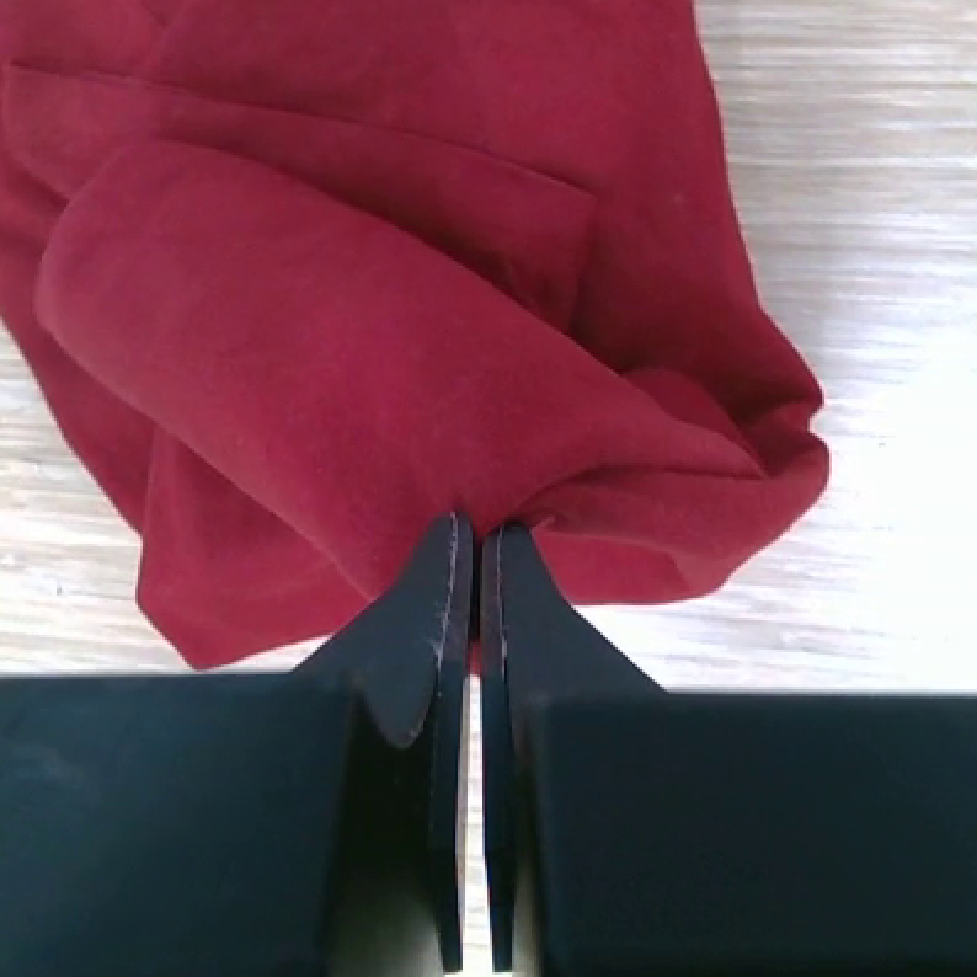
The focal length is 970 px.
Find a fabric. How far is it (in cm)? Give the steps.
Position in the image: (313, 143)
Edge pixels: (26, 354), (720, 132)
Span in pixels = √((720 − 26)² + (354 − 132)²) = 729 px
Real span ≈ 22.8 cm
Distance from the camera = focal length × real span ÷ span in pixels = 970 × 22.8 ÷ 729 = 30.3 cm
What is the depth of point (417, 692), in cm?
7.8
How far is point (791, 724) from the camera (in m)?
0.034
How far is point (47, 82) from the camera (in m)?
0.292
